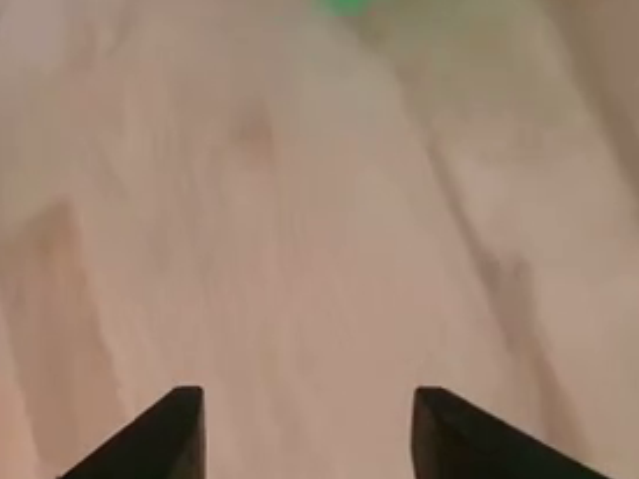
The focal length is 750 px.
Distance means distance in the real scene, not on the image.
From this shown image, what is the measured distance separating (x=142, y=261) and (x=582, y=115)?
15.8 centimetres

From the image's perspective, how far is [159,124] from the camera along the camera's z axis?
0.936 ft

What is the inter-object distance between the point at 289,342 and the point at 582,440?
9.5 cm

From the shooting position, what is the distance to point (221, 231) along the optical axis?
0.270m

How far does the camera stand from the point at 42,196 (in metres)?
0.303

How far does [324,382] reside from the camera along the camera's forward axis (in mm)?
249

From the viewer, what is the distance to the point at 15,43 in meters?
0.319

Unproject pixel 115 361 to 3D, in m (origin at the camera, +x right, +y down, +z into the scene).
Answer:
(-0.079, 0.047, 0.281)

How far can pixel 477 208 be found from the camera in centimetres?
23.7

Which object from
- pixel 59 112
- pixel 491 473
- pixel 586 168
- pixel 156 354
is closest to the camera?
pixel 491 473

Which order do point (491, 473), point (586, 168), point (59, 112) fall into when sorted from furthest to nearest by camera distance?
1. point (59, 112)
2. point (586, 168)
3. point (491, 473)

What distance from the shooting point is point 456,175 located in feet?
0.789

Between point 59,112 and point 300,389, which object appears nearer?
point 300,389

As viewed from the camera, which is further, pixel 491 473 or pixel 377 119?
pixel 377 119

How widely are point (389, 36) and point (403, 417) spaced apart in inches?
4.87

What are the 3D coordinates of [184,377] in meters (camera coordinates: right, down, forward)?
(-0.049, 0.050, 0.268)

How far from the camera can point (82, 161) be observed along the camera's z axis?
0.297 meters

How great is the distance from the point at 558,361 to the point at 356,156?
0.090 m

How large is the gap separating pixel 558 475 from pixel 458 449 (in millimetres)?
16

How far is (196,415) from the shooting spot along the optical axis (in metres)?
0.093

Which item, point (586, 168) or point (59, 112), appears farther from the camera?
point (59, 112)

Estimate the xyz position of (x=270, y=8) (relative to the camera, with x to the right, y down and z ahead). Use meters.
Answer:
(-0.018, -0.082, 0.273)

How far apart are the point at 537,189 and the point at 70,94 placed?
18.7 cm
